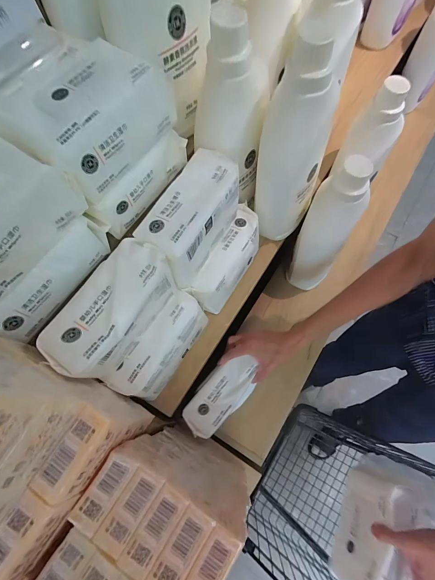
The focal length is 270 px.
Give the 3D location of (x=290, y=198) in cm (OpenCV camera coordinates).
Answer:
(18.4, -21.4, 66.4)

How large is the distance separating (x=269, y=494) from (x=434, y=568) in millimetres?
502

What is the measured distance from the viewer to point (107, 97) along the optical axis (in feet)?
1.13

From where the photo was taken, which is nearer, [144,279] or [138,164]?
[144,279]

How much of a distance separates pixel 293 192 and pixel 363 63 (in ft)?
1.87

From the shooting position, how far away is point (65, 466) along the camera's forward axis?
255 millimetres

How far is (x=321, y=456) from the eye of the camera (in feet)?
2.49

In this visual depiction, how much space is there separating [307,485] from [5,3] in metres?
1.11

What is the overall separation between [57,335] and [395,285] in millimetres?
469

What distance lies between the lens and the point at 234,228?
49.8 centimetres

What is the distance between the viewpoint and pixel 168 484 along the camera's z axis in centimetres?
27.5

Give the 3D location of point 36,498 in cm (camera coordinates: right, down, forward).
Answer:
(-16.7, 19.8, 24.6)

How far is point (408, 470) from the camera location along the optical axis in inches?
24.83

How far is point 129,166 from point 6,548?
43.8 cm

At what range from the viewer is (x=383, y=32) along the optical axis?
0.82 m

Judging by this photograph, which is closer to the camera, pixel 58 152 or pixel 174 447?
pixel 58 152

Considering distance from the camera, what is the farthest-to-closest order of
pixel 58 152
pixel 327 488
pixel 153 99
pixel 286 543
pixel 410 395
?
pixel 327 488 > pixel 286 543 > pixel 410 395 > pixel 153 99 > pixel 58 152

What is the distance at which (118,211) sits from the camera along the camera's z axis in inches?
16.30

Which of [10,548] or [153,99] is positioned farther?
[153,99]

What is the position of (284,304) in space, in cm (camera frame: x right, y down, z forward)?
(17.7, 4.4, 67.0)

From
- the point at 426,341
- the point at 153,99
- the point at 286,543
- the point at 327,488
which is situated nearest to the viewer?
the point at 153,99

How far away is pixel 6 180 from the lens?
0.996ft

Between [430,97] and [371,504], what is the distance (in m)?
1.55
